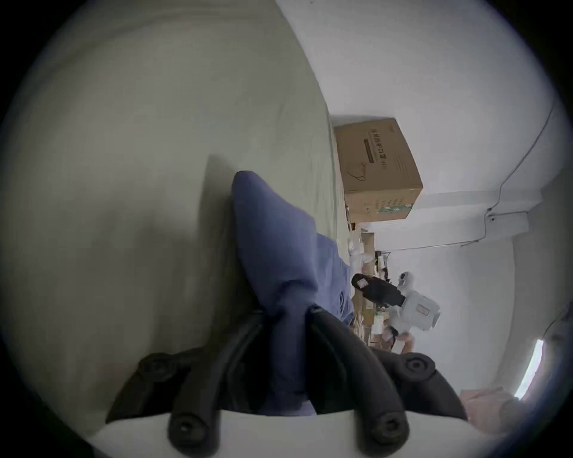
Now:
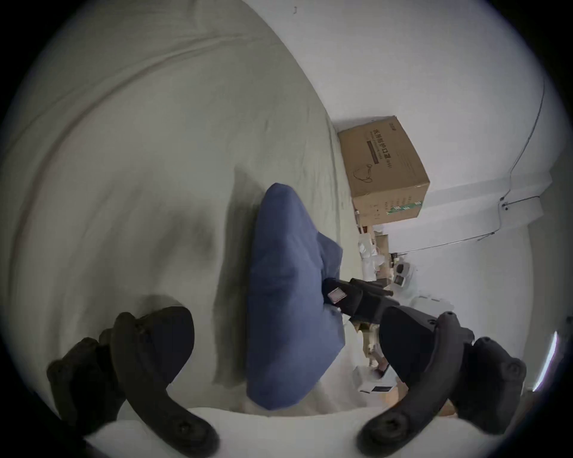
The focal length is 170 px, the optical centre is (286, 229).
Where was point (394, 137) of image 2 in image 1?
[391, 138]
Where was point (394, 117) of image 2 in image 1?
[393, 119]
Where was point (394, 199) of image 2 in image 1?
[385, 199]
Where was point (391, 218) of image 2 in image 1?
[381, 218]
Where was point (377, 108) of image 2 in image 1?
[378, 108]
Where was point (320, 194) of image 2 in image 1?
[323, 188]
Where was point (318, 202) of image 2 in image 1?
[321, 196]
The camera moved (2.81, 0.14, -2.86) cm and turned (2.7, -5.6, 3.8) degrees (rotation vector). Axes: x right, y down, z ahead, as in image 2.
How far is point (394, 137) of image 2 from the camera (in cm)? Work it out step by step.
In image 1: (391, 138)
Lens distortion: too large to triangulate
Depth by eye ~ 88.0 cm
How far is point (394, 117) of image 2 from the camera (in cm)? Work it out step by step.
In image 1: (393, 119)
Lens distortion: too large to triangulate
Depth by eye ~ 90.8 cm
